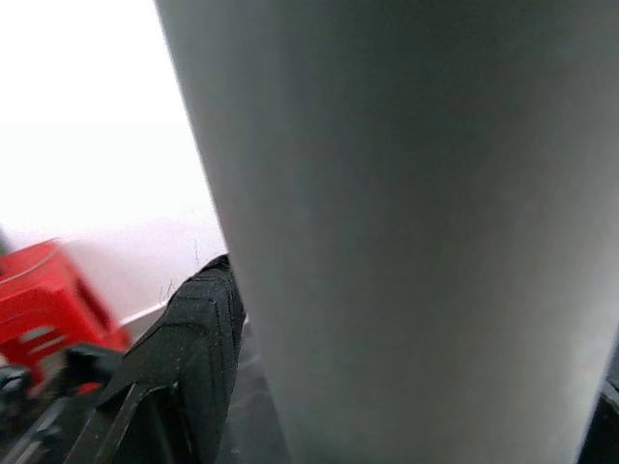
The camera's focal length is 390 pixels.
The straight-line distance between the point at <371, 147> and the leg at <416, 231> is 1 cm.
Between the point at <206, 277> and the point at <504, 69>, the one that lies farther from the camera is the point at <206, 277>.
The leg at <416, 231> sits 4 cm from the camera.
